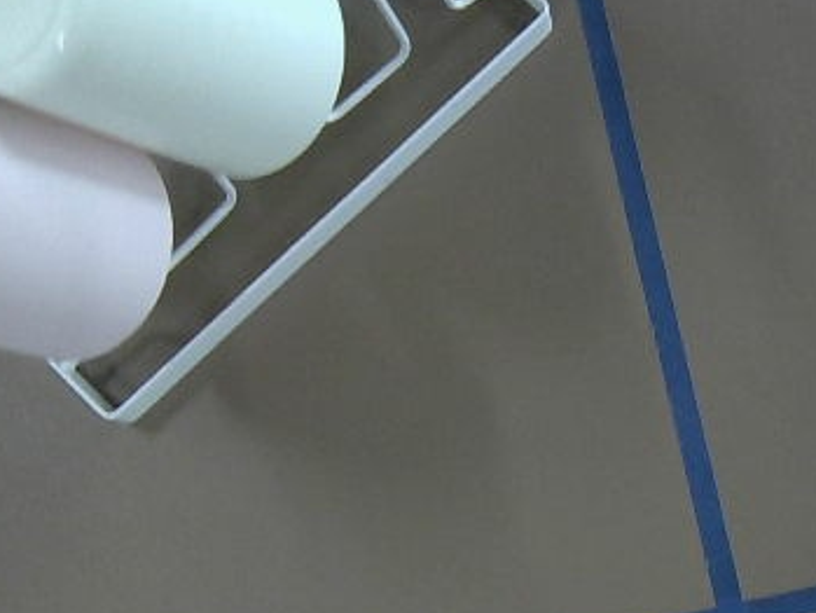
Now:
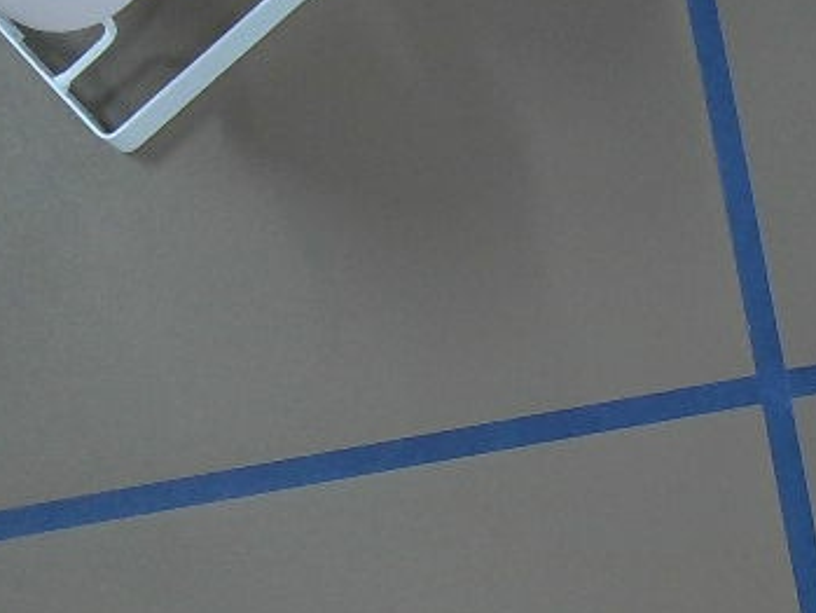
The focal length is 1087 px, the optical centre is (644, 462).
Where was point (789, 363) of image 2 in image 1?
[746, 596]
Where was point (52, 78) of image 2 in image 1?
[61, 365]
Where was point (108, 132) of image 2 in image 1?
[112, 410]
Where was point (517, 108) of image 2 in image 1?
[486, 367]
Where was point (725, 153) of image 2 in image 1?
[679, 401]
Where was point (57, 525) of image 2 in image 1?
out of view
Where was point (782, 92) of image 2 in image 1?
[728, 343]
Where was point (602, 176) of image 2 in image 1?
[566, 427]
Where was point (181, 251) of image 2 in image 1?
[179, 511]
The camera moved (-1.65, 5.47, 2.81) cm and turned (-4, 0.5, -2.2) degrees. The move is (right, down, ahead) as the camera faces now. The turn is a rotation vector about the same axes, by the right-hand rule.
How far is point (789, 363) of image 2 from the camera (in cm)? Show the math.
Match in image 1: (746, 596)
Lens distortion: small
Corrected for the turn = (746, 596) rotated by (4, -0.5, 2.2) degrees = (732, 523)
Shift in y = 523 − 363 = 160 px
Pixels from centre = 523 − 462 = 61 px
Depth = (focal length × move down − pixels from centre × move ahead) ÷ shift = (1087 × 5.47 − 61 × 2.81) ÷ 160 = (5945.89 − 171.41) ÷ 160 = 5774.48 ÷ 160 = 36.1 cm
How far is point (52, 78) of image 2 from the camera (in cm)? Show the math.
Match in image 1: (61, 365)
Lens distortion: small
Corrected for the turn = (61, 365) rotated by (4, -0.5, 2.2) degrees = (49, 264)
Shift in y = 264 − 78 = 186 px
Pixels from centre = 264 − 462 = -198 px
Depth = (focal length × move down − pixels from centre × move ahead) ÷ shift = (1087 × 5.47 − (-198) × 2.81) ÷ 186 = (5945.89 − (-556.38)) ÷ 186 = 6502.27 ÷ 186 = 35.0 cm
